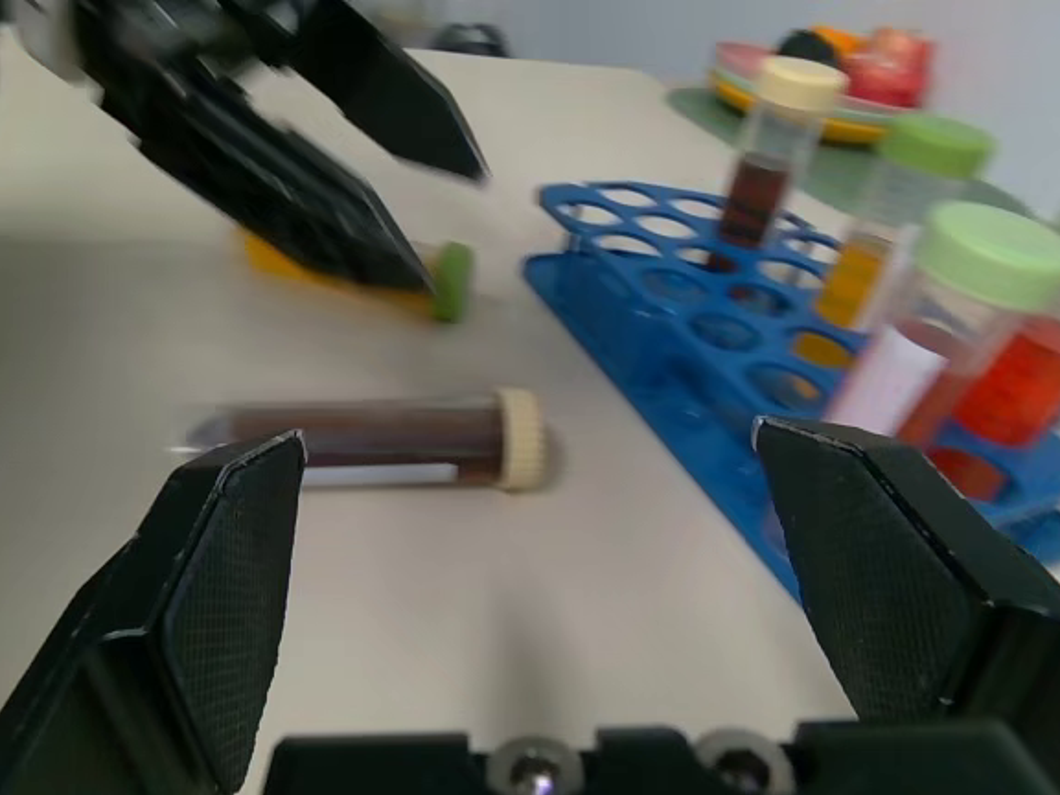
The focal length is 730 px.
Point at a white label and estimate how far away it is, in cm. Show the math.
Position in the image: (895, 372)
Endpoints: (854, 367), (913, 407)
Apparent span = √((913 - 854)² + (407 - 367)²) = 71 px
True span ≈ 1.8 cm
Distance = focal length × true span / apparent span = 730 × 1.8 / 71 = 18.5 cm
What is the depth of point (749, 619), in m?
0.21
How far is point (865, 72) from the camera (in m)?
0.61
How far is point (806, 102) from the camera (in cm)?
29.0
